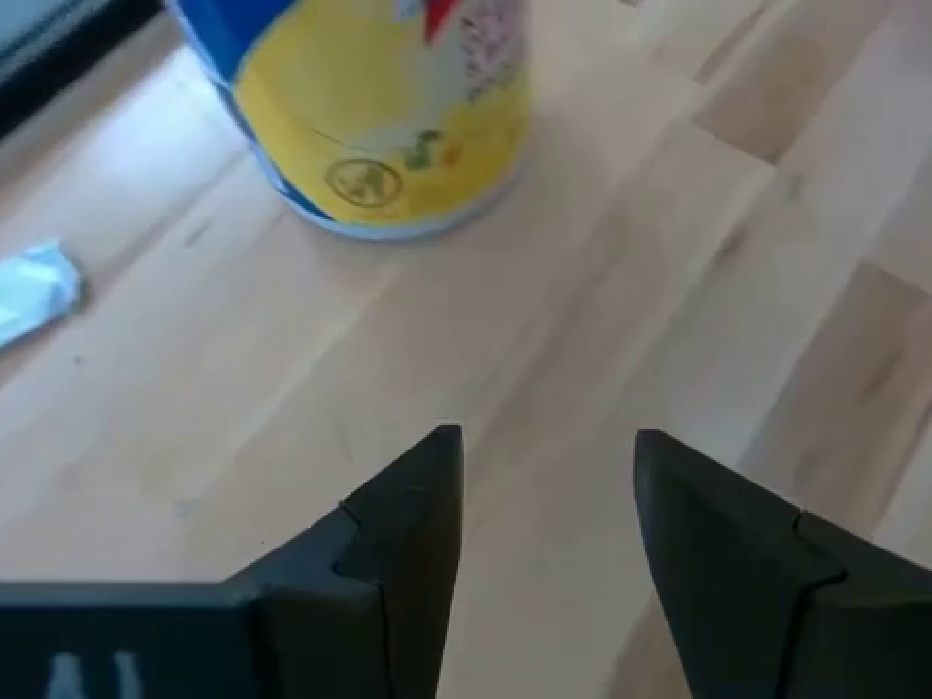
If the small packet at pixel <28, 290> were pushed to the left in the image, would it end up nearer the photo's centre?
no
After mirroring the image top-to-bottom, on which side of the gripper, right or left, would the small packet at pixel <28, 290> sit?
left
